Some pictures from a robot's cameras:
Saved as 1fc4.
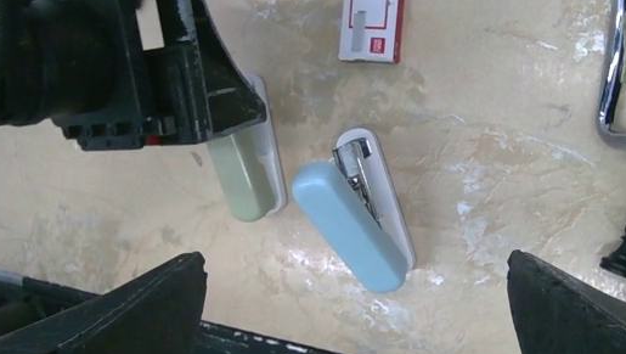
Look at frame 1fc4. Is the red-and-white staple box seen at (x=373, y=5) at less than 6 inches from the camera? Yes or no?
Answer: no
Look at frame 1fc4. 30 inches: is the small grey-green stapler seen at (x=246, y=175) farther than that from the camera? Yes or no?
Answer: no
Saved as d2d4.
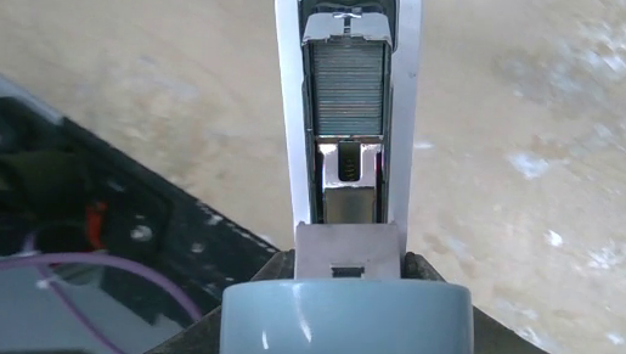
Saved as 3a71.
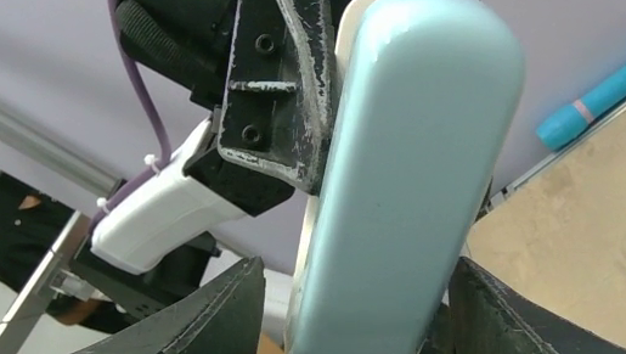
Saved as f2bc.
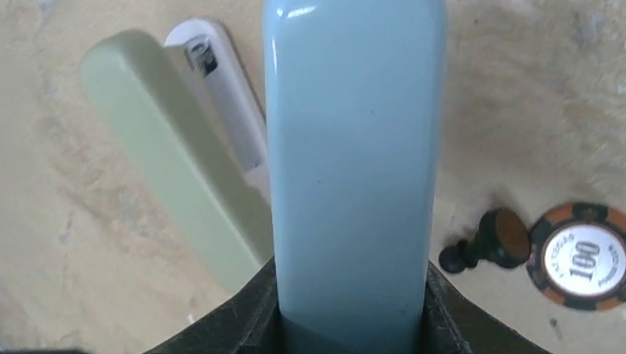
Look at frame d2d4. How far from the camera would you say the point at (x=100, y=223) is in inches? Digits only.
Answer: 18.1
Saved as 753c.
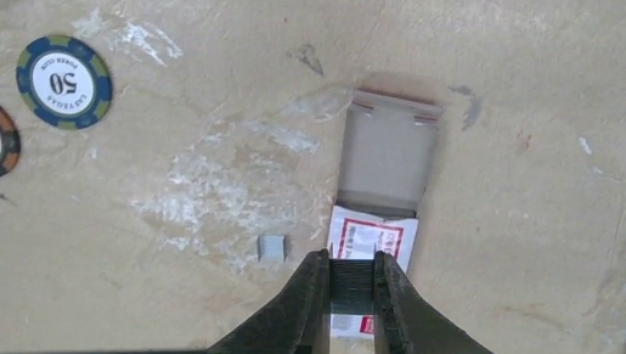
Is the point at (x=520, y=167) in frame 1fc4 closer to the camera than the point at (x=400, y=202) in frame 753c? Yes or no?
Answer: no
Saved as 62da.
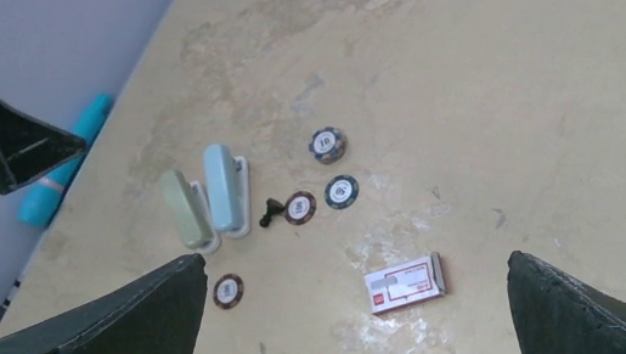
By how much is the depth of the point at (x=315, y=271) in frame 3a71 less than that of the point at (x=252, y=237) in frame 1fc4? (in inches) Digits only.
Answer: 12.8
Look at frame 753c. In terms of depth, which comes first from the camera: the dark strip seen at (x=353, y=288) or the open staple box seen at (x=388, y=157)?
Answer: dark strip
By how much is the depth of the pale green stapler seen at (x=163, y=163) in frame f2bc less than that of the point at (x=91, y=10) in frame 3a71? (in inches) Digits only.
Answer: 17.7
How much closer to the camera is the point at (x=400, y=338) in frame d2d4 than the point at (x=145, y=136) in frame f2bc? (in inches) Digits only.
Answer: 4.7
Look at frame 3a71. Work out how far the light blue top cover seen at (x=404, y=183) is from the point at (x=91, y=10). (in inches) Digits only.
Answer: 25.0
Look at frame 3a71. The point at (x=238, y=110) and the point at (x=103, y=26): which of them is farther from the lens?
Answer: point at (x=103, y=26)
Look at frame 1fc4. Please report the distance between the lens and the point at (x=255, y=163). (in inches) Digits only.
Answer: 15.0
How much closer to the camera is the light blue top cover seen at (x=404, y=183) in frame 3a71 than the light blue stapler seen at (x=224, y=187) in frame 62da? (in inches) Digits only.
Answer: 20.0
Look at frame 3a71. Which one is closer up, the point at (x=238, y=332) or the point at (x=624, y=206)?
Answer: point at (x=238, y=332)
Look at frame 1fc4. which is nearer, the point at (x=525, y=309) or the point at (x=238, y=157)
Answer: point at (x=525, y=309)
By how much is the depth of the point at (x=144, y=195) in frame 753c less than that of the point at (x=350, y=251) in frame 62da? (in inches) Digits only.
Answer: 11.3
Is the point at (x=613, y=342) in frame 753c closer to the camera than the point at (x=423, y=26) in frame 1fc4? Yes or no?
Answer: yes
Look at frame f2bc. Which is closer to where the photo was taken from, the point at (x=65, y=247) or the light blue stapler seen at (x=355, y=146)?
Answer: light blue stapler seen at (x=355, y=146)
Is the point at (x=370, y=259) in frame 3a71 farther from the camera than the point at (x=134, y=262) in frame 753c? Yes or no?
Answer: no
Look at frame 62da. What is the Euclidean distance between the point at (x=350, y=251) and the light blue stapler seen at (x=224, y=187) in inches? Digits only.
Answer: 6.4
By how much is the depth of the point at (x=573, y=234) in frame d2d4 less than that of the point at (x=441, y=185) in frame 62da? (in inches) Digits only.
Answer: 8.7
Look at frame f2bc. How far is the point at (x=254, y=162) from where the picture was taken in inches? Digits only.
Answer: 8.3
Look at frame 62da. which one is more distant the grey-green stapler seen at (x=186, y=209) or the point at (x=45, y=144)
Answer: grey-green stapler seen at (x=186, y=209)
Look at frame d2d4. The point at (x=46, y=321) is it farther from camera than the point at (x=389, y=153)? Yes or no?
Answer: yes
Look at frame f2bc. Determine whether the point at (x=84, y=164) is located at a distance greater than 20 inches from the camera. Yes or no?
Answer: no
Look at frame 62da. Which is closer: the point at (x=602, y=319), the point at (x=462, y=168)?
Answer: point at (x=602, y=319)
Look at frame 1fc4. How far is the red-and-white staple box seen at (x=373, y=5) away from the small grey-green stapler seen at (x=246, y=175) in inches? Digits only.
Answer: 5.6
